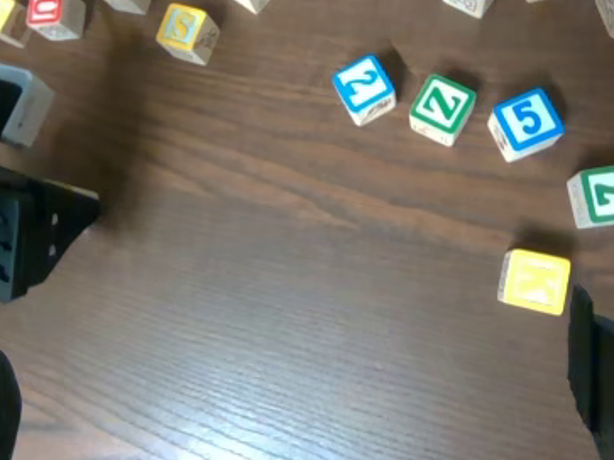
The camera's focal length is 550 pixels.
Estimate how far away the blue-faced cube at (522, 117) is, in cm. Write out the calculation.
Real span ≈ 3.2 cm
Edges: (514, 99), (536, 150)
Apparent span = √((536 - 514)² + (150 - 99)²) = 56 px
Distance from the camera = focal length × real span / apparent span = 550 × 3.2 / 56 = 31.4 cm
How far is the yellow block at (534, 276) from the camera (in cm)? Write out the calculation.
Real span ≈ 2.9 cm
Edges: (529, 308), (539, 255)
Apparent span = √((539 - 529)² + (308 - 255)²) = 54 px
Distance from the camera = focal length × real span / apparent span = 550 × 2.9 / 54 = 29.5 cm
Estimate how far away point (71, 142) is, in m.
0.426
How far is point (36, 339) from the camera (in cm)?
40.4
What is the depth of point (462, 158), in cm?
34.8
